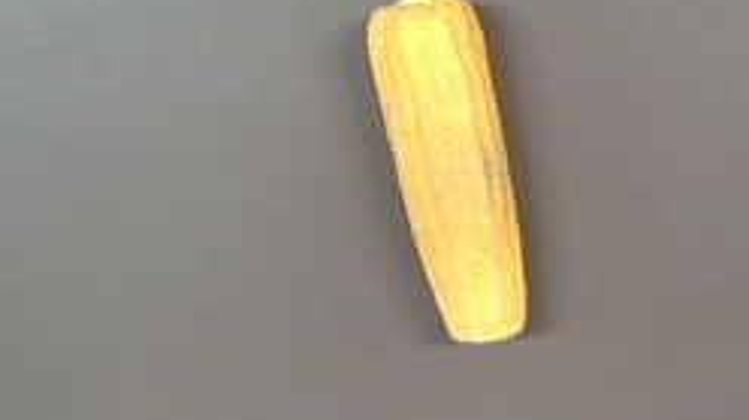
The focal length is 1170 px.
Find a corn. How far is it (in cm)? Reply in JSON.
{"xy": [427, 40], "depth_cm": 49.0}
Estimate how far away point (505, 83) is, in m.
0.540
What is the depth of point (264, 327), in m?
0.564
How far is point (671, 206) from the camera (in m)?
0.553
